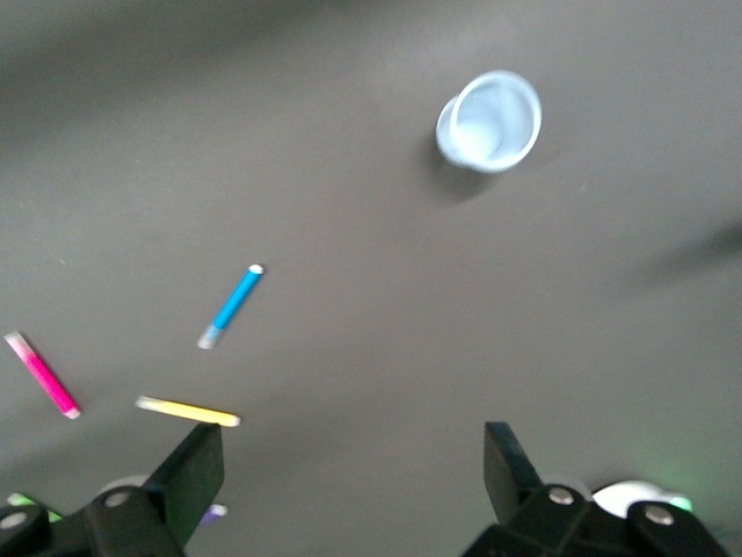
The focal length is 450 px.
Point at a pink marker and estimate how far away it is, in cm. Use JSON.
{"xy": [37, 368], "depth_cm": 59.5}
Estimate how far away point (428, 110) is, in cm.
53.3
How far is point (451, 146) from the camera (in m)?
0.484
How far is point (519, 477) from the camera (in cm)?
11.4
